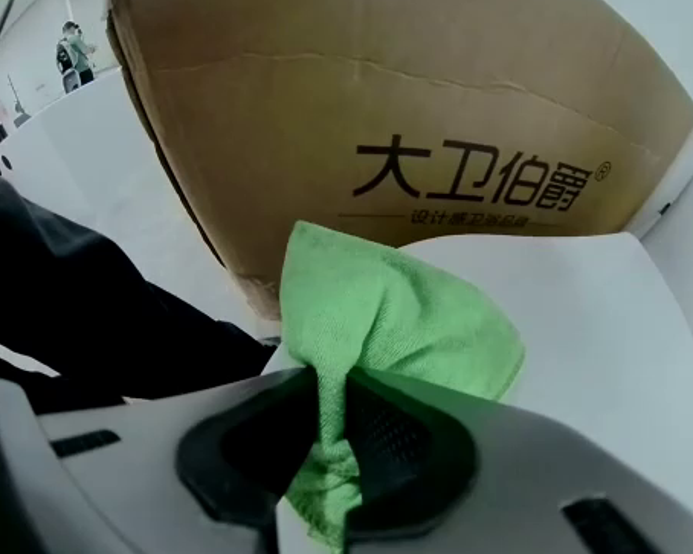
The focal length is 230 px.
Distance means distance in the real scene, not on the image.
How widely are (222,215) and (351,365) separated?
0.260 m

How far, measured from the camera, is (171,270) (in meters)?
0.617

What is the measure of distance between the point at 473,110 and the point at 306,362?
25.1 centimetres

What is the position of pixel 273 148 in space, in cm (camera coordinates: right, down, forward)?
(-7.1, -12.6, 20.1)

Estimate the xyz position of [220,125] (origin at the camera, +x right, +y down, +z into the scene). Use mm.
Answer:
(-120, -143, 174)

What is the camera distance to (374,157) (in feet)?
0.701

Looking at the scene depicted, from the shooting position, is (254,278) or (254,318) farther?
(254,318)

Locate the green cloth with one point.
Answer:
(391, 318)

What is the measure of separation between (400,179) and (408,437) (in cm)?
23.4

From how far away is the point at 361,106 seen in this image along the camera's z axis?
172 mm

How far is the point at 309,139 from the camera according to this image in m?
0.195

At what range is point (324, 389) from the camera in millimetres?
103

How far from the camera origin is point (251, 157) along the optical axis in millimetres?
206

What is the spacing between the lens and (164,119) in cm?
15.7

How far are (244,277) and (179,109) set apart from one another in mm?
282

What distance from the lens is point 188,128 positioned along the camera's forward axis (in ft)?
0.558

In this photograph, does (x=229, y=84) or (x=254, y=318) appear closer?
(x=229, y=84)

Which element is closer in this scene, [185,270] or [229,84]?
[229,84]
